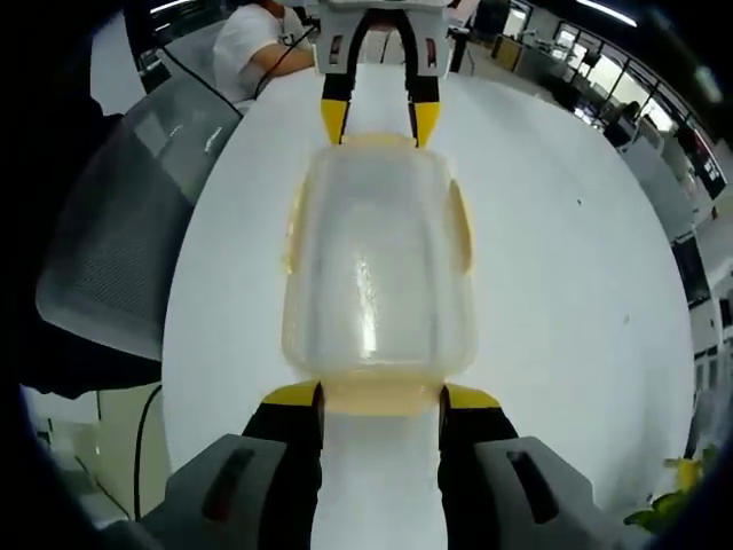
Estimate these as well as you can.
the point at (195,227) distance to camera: 24cm
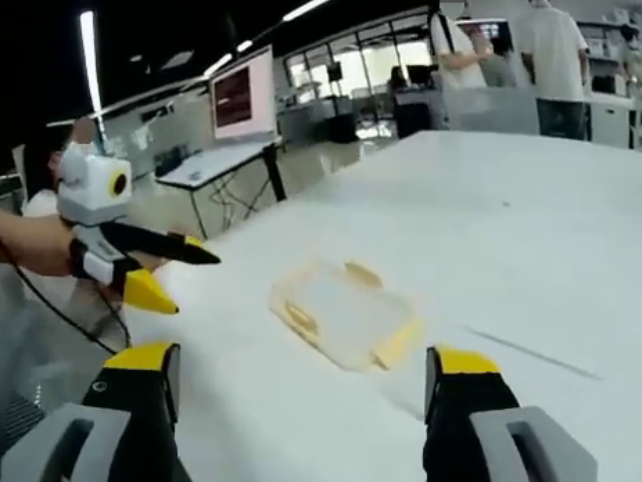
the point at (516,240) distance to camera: 37cm
